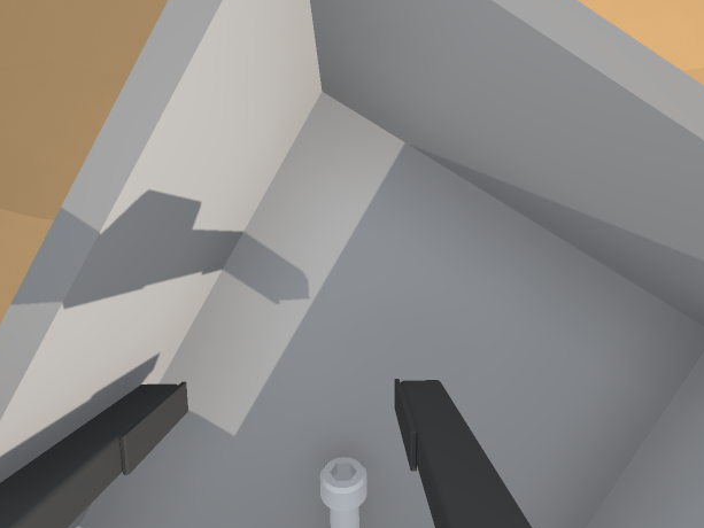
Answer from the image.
From the camera, how far is pixel (x=571, y=331)? Report lengths in inches. A rough figure will do. Format: JSON Answer: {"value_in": 5}
From the camera, how far is the bolt at (x=343, y=496)? Report lengths in inches. A rough figure will do. Format: JSON Answer: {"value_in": 4}
From the camera, how far is pixel (x=219, y=433)? Report lengths in inches. A rough figure will do. Format: JSON Answer: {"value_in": 5}
From the camera, how far is pixel (x=379, y=379)? Report lengths in inches. A rough figure will do. Format: JSON Answer: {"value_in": 5}
